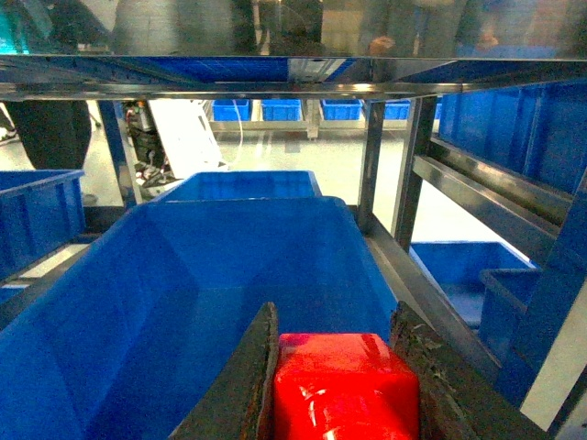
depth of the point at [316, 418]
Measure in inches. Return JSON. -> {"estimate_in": 2.7}
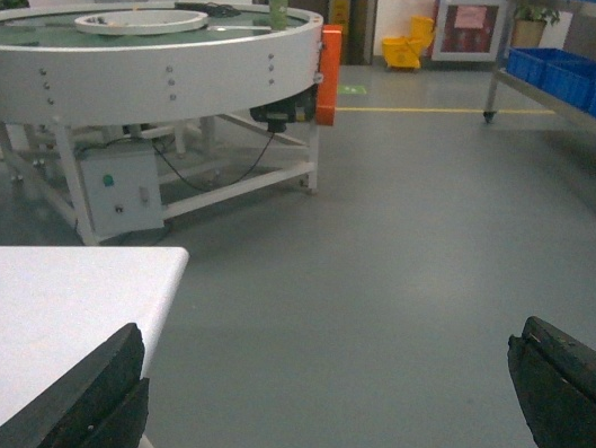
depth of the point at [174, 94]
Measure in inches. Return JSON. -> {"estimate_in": 58.7}
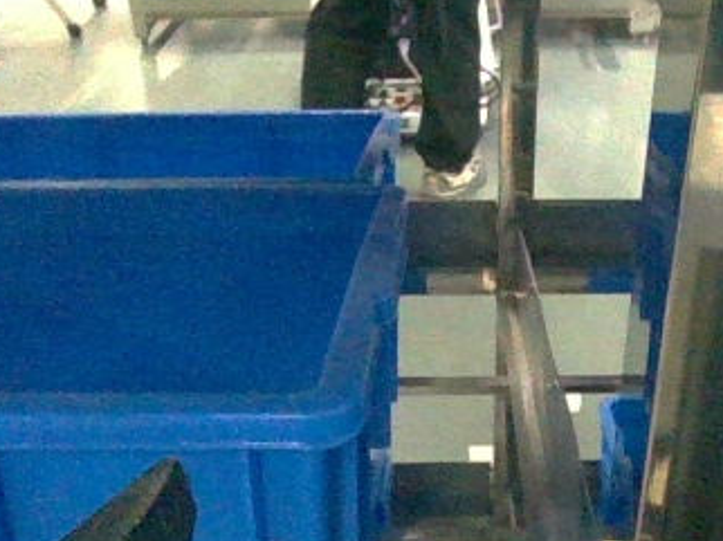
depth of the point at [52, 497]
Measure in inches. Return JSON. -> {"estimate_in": 14.4}
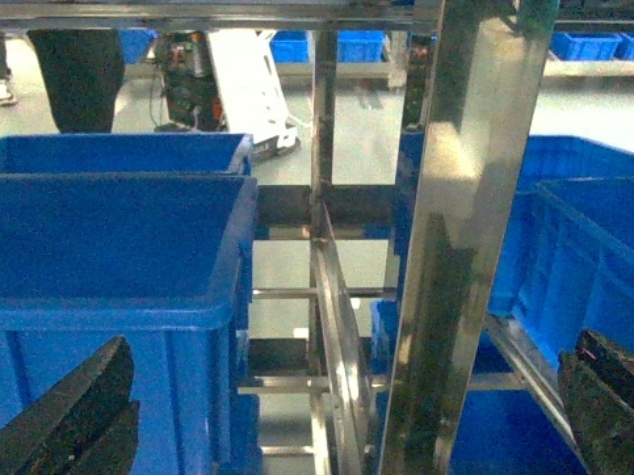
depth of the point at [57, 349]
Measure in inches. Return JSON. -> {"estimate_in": 13.4}
